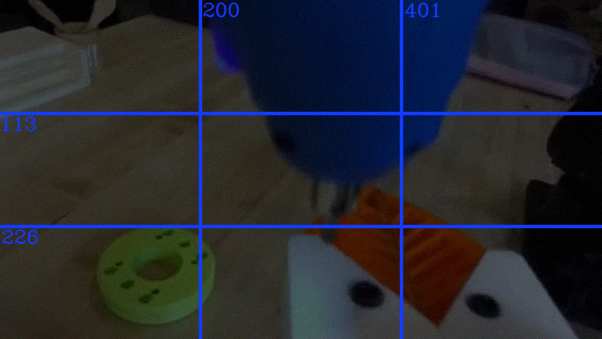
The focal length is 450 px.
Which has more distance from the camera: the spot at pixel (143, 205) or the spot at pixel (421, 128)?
The spot at pixel (143, 205).

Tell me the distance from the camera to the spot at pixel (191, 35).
Approximately 33 inches.

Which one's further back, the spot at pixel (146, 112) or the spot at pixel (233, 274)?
The spot at pixel (146, 112).

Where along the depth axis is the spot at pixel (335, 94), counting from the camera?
Approximately 3 inches.

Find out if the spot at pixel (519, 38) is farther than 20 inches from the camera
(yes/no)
Yes.

